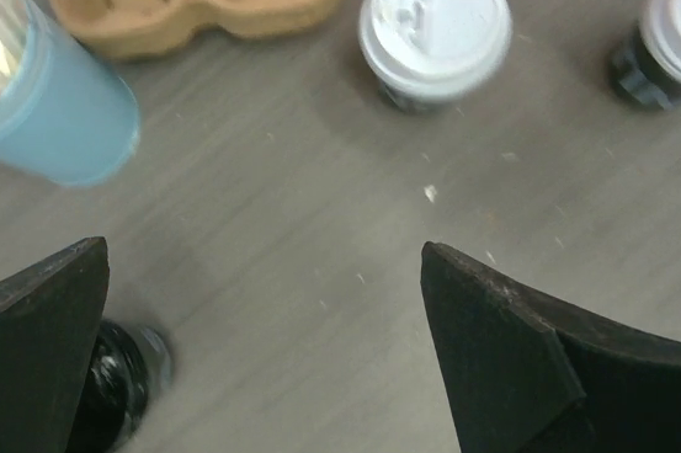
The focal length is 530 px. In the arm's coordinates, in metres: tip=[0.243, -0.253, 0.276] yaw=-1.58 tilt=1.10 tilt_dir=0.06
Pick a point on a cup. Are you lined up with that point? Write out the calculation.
Cup: pixel (434, 14)
Where the gripper would land, going straight down: (313, 289)
Offset right in the image: about 0.081 m
Offset up in the image: about 0.159 m
Image right, in the arm's axes = (cos(yaw), sin(yaw)) = (cos(-1.58), sin(-1.58)) = (-0.009, -1.000)
Image up, in the arm's axes = (-sin(yaw), cos(yaw)) = (1.000, -0.009)
Move = offset right * image right + offset up * image up = 0.081 * (-0.009, -1.000) + 0.159 * (1.000, -0.009) = (0.158, -0.082) m
Goal = tip + move = (0.243, -0.253) + (0.158, -0.082) = (0.401, -0.335) m
Length of the move = sqrt(0.158^2 + (-0.082)^2) = 0.178 m
Lined up (within 0.02 m)? 0.178 >= 0.02, so no
